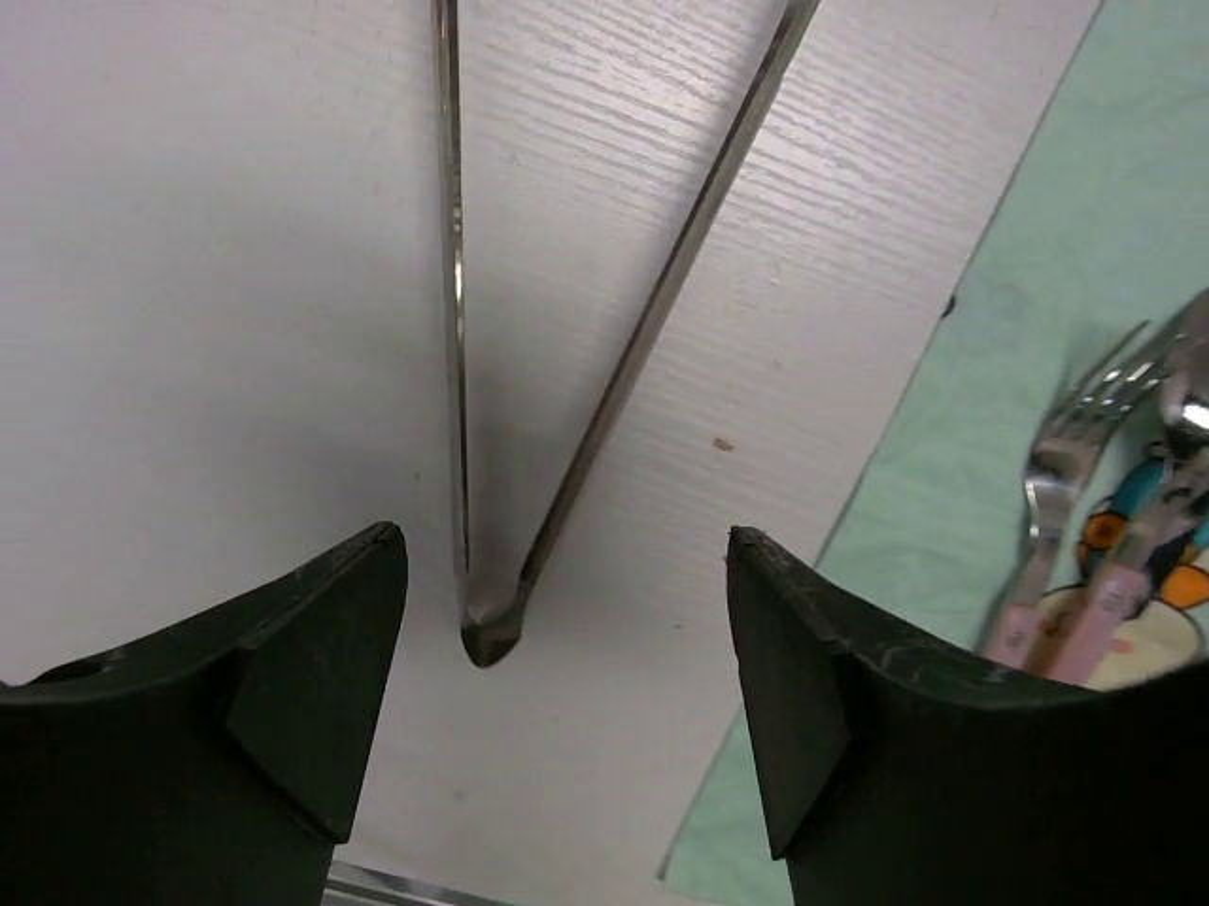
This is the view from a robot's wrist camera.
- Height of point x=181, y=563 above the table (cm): 0
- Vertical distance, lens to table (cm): 23
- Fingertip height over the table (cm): 9
